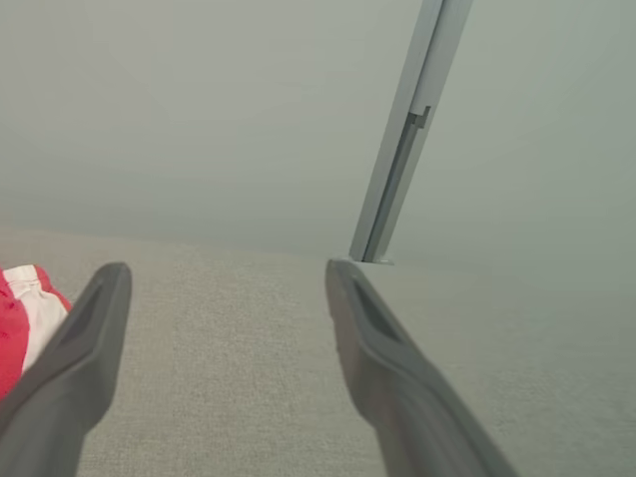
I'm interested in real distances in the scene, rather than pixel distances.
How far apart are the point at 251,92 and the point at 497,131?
39.8 centimetres

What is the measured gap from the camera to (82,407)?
0.07 m

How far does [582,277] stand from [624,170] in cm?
20.6

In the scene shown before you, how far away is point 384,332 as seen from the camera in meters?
0.09

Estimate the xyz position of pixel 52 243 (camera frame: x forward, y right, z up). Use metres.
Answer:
(0.415, -0.240, -0.005)

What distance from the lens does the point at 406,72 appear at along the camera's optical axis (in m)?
0.74

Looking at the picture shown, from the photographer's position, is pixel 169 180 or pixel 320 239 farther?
pixel 320 239

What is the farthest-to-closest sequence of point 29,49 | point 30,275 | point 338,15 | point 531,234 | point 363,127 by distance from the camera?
point 531,234 > point 363,127 > point 338,15 > point 29,49 > point 30,275

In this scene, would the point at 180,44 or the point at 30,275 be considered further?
the point at 180,44

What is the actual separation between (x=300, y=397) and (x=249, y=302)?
107mm

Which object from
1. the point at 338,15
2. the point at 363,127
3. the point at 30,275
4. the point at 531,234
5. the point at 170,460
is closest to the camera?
the point at 170,460

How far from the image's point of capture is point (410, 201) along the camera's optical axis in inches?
33.39

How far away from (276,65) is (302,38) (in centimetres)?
5.0

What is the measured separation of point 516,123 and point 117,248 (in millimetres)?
660

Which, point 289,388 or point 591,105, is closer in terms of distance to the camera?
point 289,388

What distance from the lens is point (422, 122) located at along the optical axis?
790 millimetres

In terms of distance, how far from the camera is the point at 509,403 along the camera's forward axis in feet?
1.14

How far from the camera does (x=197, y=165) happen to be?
718mm

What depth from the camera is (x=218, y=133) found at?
70.6 centimetres

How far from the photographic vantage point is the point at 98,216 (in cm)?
71.0

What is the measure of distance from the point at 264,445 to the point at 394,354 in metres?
0.20

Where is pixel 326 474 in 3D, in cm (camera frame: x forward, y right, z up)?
(25.3, 0.5, -12.1)

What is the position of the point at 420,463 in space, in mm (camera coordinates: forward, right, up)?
(67, 13, -30)
